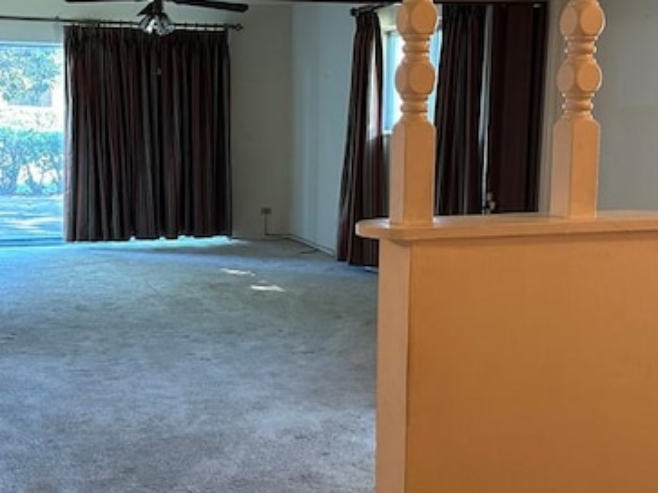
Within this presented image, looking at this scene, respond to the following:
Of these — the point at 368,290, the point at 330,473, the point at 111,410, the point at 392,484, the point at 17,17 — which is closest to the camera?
the point at 392,484

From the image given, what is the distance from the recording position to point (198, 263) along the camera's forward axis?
7883 millimetres

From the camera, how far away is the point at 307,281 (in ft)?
23.5

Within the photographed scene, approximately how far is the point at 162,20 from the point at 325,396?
3.86m

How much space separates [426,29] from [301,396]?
10.1 feet

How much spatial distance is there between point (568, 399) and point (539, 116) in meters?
4.14

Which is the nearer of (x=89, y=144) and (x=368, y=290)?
(x=368, y=290)

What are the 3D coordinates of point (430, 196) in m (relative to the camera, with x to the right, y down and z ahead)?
(0.16, -0.08, 1.50)

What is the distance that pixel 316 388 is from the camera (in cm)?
447

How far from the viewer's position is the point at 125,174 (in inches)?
346

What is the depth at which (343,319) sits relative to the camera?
5910mm

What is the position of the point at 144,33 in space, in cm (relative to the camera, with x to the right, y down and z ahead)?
(-176, -203, 873)

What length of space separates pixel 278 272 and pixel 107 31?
9.86ft

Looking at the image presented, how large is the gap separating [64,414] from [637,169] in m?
3.16

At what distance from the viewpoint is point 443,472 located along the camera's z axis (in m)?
1.57

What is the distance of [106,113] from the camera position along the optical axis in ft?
28.3

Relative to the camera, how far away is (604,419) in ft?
5.48

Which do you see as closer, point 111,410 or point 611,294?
point 611,294

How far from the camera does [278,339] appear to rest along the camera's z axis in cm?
538

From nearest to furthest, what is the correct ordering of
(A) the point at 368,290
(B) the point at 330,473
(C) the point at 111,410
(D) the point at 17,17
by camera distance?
(B) the point at 330,473 < (C) the point at 111,410 < (A) the point at 368,290 < (D) the point at 17,17

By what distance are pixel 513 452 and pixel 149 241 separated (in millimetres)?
7678

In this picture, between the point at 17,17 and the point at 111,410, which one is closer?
the point at 111,410

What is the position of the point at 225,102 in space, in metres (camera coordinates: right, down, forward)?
(-1.02, -1.42, 9.10)
